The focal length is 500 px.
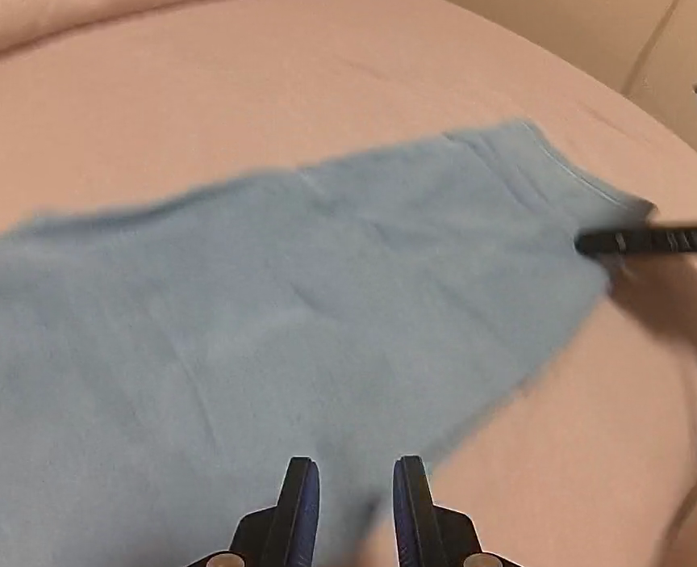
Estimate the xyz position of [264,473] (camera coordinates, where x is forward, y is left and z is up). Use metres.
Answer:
(0.174, 0.032, -0.070)

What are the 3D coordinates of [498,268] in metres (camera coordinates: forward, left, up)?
(0.273, -0.085, 0.009)

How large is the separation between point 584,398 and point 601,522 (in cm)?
6.6

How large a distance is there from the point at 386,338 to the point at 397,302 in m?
0.024

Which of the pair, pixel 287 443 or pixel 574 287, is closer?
pixel 287 443

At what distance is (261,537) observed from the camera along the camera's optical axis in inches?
3.12

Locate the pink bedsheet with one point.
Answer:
(288, 98)

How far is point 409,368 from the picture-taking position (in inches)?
8.52

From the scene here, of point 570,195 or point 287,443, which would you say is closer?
point 287,443

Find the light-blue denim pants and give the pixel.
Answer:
(207, 340)

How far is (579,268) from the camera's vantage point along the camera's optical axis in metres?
0.288

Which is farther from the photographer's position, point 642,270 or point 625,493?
point 642,270

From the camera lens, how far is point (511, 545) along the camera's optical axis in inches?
6.56

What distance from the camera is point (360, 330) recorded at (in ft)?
0.741

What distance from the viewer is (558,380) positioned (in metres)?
0.227

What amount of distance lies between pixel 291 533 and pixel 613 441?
19.1cm

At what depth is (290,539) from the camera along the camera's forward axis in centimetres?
7.9

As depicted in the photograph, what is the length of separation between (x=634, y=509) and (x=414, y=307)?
14.7 cm

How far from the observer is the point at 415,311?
0.791ft
